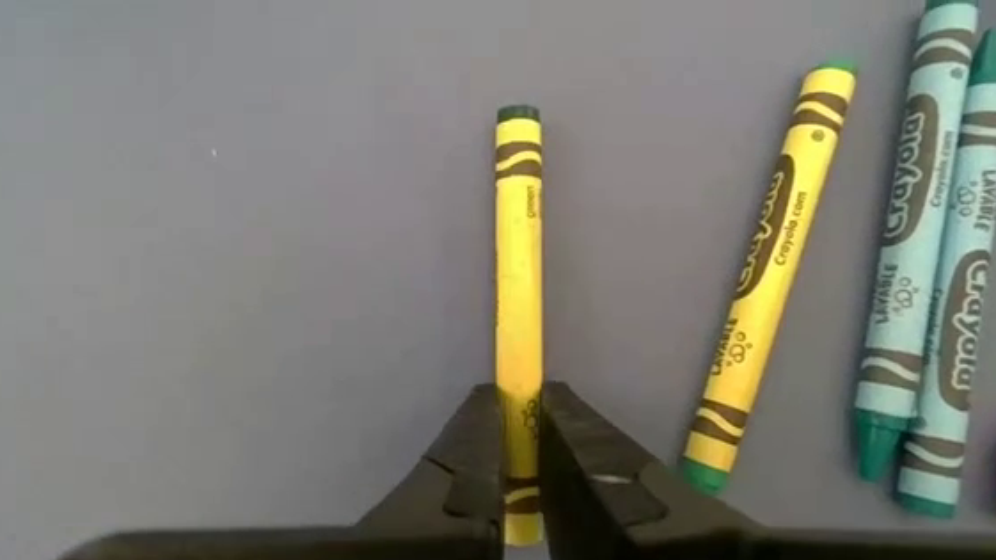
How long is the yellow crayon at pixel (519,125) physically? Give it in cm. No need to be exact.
8
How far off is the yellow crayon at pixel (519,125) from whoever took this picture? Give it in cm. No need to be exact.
11
